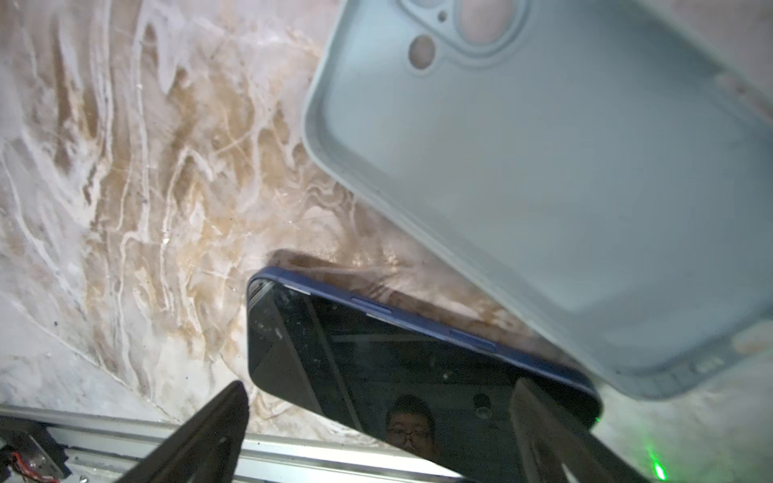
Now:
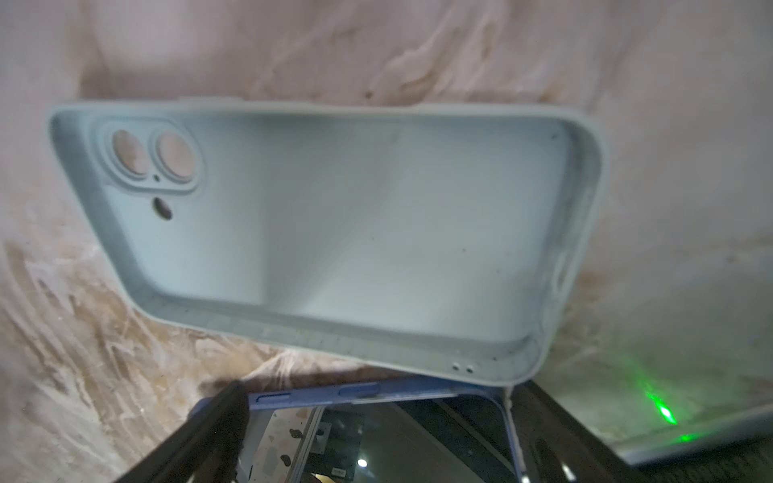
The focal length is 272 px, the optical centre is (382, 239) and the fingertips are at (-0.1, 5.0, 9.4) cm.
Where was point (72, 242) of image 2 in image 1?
[245, 13]
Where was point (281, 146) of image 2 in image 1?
[619, 77]
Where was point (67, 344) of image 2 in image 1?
[121, 120]
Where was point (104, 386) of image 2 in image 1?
[134, 192]
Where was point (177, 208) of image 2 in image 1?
[441, 64]
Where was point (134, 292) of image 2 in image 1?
[308, 116]
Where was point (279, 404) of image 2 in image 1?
[381, 315]
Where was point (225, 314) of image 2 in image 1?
[385, 199]
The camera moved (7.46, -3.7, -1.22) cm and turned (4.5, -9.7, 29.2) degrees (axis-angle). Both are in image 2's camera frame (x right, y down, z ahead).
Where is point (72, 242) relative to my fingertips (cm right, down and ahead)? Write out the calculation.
Match in image 1: (245, 13)
Lens distortion: small
Without the rotation = (245, 13) rotated by (-4.5, 9.7, -29.2) degrees = (229, 134)
Shift in x = 229 − 72 = 157 px
Pixels from centre = 229 − 382 = -153 px
Depth = (focal length × move right − pixels from centre × move ahead) / shift = (272 × 7.46 − (-153) × (-1.22)) / 157 = (2029.12 − 186.66) / 157 = 1842.46 / 157 = 11.7 cm
Right of the camera = (x − centre x) × depth / focal length = (72 − 382) × 11.7 / 272 = -13.3 cm
Down from the camera = (y − centre y) × depth / focal length = (242 − 239) × 11.7 / 272 = 0.1 cm
From the fingertips = (right, down, depth) − fingertips = (-13.3, 0.1, 11.7) − (-0.1, 5.0, 9.4) = (-13.2, -4.9, 2.3) cm
Would the fingertips close on that exact spot? no
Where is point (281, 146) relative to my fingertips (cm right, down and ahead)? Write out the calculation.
Match in image 1: (619, 77)
Lens distortion: small
Without the rotation = (619, 77) rotated by (-4.5, 9.7, -29.2) degrees = (571, -29)
Shift in x = 571 − 281 = 290 px
Pixels from centre = 571 − 382 = 189 px
Depth = (focal length × move right − pixels from centre × move ahead) / shift = (272 × 7.46 − 189 × (-1.22)) / 290 = (2029.12 − (-230.58)) / 290 = 2259.7 / 290 = 7.8 cm
Right of the camera ≈ -2.9 cm
Down from the camera ≈ -2.5 cm
From the fingertips = (right, down, depth) − fingertips = (-2.9, -2.5, 7.8) − (-0.1, 5.0, 9.4) = (-2.8, -7.5, -1.6) cm
Would the fingertips close on that exact spot? no
